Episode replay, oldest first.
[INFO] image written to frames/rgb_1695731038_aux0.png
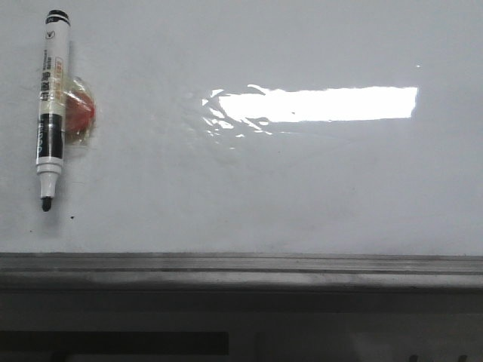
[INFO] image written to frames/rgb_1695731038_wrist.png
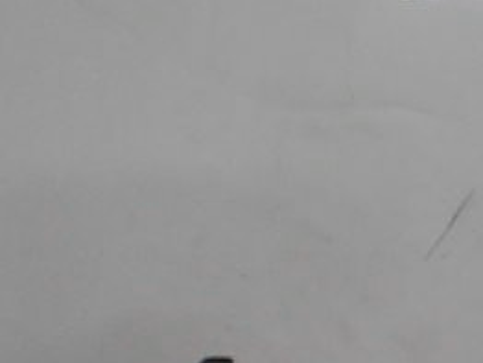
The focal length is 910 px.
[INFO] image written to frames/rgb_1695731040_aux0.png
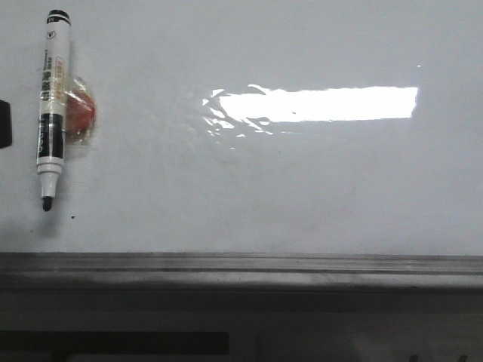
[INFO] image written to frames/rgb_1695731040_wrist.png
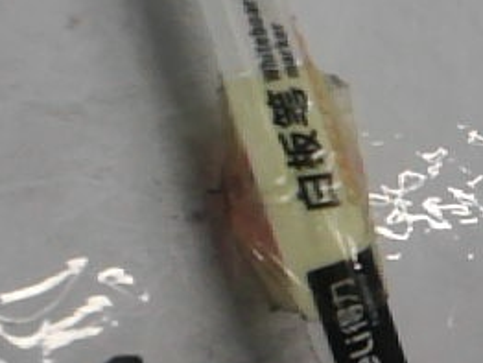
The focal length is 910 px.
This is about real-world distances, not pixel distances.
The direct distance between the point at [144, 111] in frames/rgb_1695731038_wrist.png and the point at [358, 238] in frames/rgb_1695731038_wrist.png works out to 5 cm.
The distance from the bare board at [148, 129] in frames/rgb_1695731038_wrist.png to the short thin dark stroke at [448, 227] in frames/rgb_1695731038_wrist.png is 6 cm.
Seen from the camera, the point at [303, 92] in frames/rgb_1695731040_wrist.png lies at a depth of 15 cm.
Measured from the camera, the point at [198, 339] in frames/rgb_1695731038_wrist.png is 18 cm away.
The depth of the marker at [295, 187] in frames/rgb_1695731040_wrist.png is 14 cm.
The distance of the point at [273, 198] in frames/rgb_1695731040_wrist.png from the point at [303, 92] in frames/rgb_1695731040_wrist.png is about 2 cm.
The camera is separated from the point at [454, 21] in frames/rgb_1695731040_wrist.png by 19 cm.
